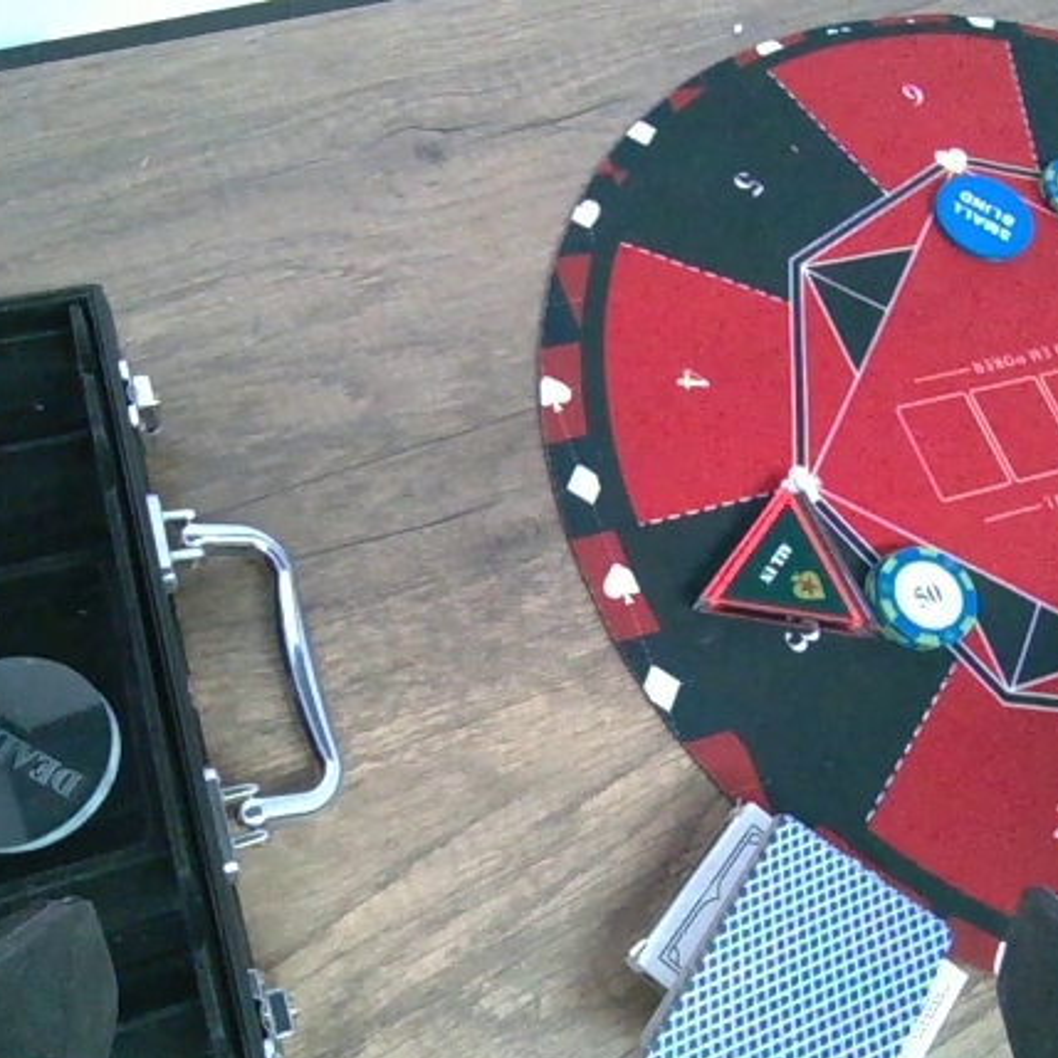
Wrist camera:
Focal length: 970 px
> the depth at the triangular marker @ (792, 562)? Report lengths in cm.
about 36.9 centimetres
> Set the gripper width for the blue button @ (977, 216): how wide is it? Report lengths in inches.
about 2.0 inches
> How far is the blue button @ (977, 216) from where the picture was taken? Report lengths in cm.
about 45.1 centimetres
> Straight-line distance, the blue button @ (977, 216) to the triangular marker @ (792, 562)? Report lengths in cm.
about 21.5 centimetres
